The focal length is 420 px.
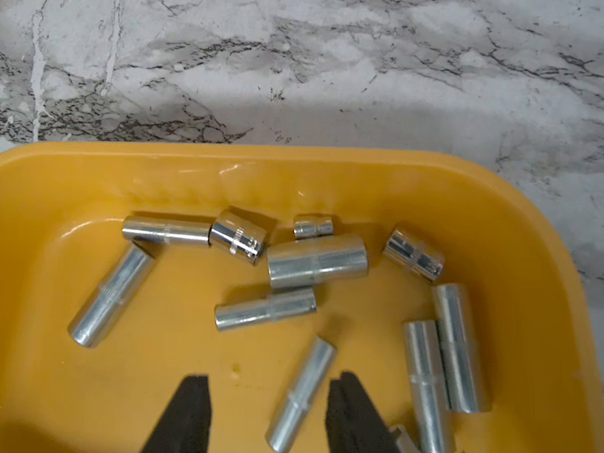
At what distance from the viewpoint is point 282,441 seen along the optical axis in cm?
19.5

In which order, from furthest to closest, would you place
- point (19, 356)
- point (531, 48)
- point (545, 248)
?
1. point (531, 48)
2. point (19, 356)
3. point (545, 248)

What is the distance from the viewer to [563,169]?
220mm

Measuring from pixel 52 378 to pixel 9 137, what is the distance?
0.13 meters

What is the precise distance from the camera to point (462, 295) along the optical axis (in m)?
0.19

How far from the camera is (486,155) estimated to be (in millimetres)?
223

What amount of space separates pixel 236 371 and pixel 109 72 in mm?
178

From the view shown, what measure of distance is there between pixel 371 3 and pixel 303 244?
14.6 centimetres

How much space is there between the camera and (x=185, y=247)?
0.702ft

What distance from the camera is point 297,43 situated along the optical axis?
240mm

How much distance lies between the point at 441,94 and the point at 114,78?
19.2cm

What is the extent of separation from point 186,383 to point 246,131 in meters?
0.16

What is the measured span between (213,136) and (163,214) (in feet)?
0.16

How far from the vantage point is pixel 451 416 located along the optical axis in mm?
194

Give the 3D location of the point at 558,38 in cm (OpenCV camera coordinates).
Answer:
(14.2, -9.9, 23.5)

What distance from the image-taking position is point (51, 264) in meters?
0.21

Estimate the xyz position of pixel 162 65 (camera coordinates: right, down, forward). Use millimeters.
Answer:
(-86, -92, 240)

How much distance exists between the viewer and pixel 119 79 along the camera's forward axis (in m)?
0.24

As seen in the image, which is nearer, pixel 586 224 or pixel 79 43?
pixel 586 224

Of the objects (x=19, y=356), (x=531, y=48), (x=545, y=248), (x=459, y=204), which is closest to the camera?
(x=545, y=248)

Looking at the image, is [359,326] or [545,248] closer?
[545,248]

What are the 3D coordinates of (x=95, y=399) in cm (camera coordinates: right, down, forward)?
(-10.0, 7.6, 20.6)

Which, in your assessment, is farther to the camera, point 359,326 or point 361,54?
point 361,54
